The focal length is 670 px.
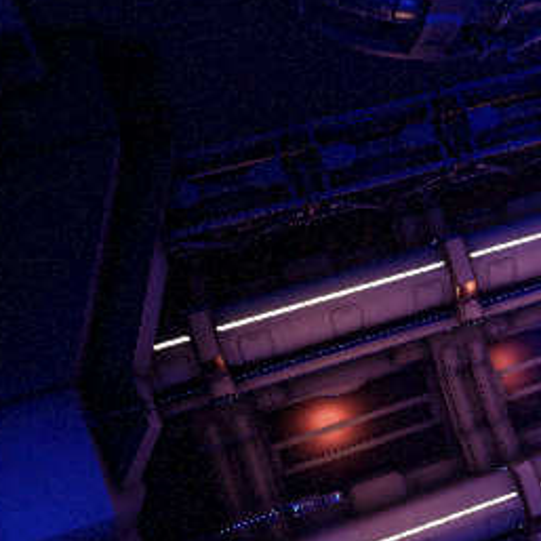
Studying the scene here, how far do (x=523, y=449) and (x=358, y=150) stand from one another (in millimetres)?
7179

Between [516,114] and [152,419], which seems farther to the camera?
[516,114]

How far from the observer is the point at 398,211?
14089 mm

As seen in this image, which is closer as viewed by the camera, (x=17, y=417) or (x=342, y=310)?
(x=17, y=417)

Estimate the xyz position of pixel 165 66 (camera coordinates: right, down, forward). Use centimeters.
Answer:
(-150, -297, 1132)

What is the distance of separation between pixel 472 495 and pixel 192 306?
257 inches

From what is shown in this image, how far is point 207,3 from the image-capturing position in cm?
1011

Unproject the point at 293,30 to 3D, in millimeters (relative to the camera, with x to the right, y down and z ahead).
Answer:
(458, -3580, 11317)

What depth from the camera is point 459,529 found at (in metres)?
11.8

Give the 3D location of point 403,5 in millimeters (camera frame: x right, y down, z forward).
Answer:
(1270, -2363, 6624)

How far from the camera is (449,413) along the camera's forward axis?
13.3 metres

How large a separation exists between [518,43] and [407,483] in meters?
8.81

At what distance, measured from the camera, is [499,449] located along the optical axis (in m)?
12.9

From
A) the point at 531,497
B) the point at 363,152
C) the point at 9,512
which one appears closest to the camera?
the point at 9,512

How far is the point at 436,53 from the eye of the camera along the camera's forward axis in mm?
7201

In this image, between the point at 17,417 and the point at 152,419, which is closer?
the point at 17,417

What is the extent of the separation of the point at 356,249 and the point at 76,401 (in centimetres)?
720

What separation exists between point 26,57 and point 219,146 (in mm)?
2805

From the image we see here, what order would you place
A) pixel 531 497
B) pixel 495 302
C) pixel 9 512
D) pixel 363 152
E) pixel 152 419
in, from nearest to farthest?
pixel 9 512, pixel 152 419, pixel 363 152, pixel 531 497, pixel 495 302

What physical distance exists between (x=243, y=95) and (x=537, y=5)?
22.3 ft

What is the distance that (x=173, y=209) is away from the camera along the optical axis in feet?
34.4

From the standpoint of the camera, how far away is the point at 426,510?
471 inches

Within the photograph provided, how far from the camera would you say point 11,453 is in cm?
864
